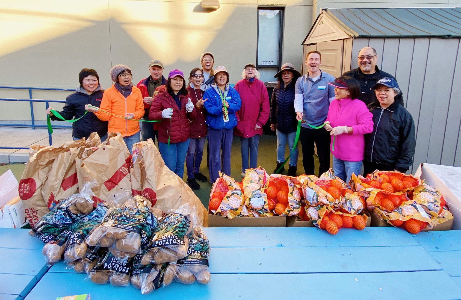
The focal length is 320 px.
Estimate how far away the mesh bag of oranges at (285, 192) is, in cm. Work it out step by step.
Endpoints: (283, 175), (283, 216)
Real span ≈ 29.0 cm
Span in the image = 216 - 175 = 41 px
Depth = focal length * real span / span in the image = 320 * 29.0 / 41 = 226.3 cm
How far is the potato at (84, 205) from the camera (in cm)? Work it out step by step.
Endpoints: (76, 201), (92, 210)
Real span ≈ 11.8 cm
Span in the image = sqrt((92 - 76)^2 + (210 - 201)^2) = 18 px
Depth = focal length * real span / span in the image = 320 * 11.8 / 18 = 209.8 cm
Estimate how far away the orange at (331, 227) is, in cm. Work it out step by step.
Endpoints: (332, 220), (332, 234)
Real span ≈ 9.0 cm
Span in the image = 234 - 220 = 14 px
Depth = focal length * real span / span in the image = 320 * 9.0 / 14 = 205.7 cm
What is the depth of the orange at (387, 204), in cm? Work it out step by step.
Endpoints: (380, 199), (393, 208)
Real span ≈ 11.1 cm
Span in the image = sqrt((393 - 380)^2 + (208 - 199)^2) = 16 px
Depth = focal length * real span / span in the image = 320 * 11.1 / 16 = 222.0 cm
